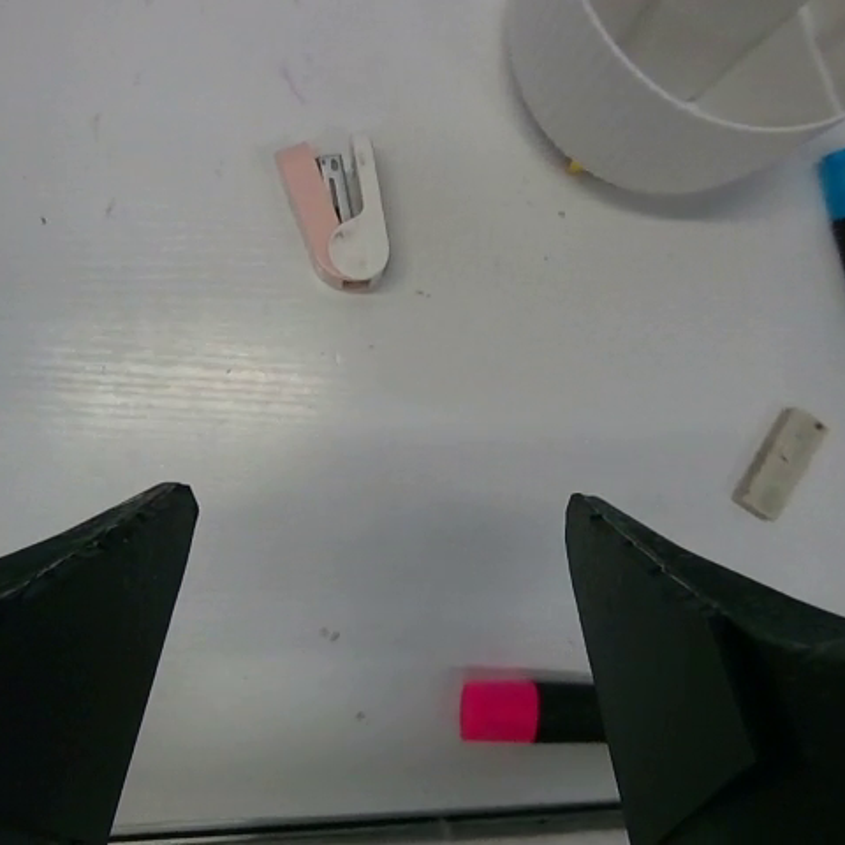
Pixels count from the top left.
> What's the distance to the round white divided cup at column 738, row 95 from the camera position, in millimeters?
Maybe 277mm.
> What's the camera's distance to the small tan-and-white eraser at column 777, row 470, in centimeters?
33.3cm.
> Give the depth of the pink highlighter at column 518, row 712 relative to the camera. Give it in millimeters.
The pink highlighter at column 518, row 712 sits about 306mm away.
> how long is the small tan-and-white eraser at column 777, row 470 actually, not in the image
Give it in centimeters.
5.6cm or so.
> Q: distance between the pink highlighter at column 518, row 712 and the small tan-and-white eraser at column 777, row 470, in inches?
6.7in or so.
